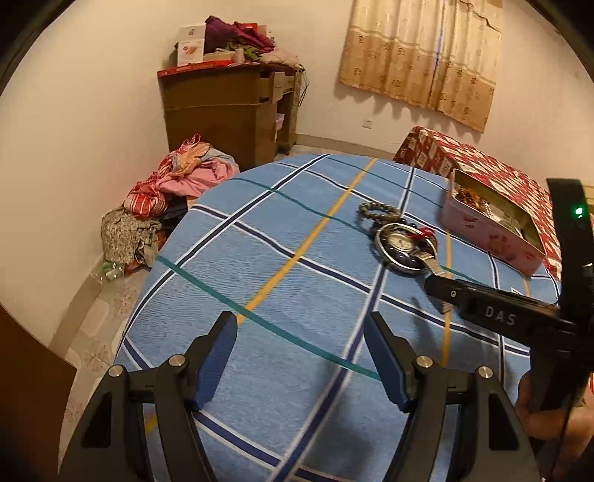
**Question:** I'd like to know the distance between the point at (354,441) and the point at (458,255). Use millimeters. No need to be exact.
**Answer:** ~249 mm

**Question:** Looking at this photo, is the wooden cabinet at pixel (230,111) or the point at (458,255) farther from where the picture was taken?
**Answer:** The wooden cabinet at pixel (230,111)

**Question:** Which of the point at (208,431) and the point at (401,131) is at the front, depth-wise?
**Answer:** The point at (208,431)

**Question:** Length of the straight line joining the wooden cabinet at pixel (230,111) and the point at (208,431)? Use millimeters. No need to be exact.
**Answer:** ~1192 mm

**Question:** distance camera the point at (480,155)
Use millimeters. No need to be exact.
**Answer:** ~888 mm

